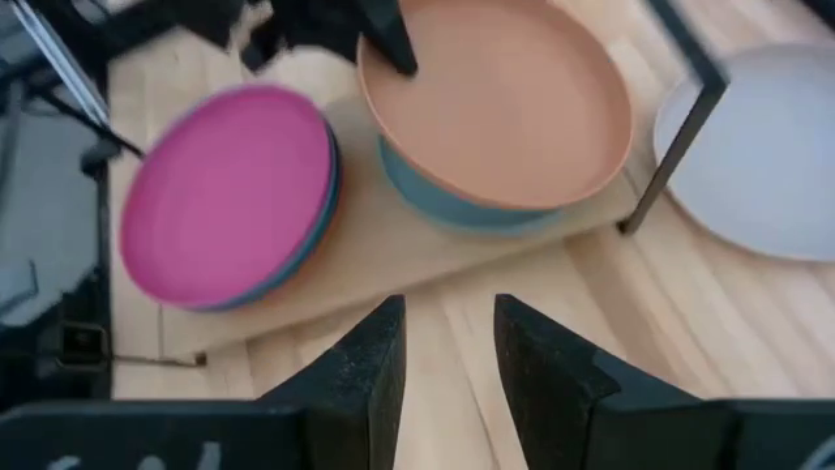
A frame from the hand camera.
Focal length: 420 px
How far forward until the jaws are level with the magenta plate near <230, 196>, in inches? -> 10.1 inches
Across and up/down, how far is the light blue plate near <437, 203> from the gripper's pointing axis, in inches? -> 0.1 inches to the right, 1.2 inches down
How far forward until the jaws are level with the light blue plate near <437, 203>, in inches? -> 8.1 inches
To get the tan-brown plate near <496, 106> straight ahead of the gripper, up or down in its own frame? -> up
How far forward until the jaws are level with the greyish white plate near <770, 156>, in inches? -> 9.4 inches
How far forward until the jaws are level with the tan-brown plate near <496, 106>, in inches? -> 8.6 inches
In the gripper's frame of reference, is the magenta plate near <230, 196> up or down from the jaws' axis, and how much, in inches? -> 1.6 inches down
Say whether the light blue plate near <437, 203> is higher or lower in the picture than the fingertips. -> higher
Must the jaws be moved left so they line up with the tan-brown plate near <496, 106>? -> no
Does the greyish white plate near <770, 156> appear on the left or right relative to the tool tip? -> right
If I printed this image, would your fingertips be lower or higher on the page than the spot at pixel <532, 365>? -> higher
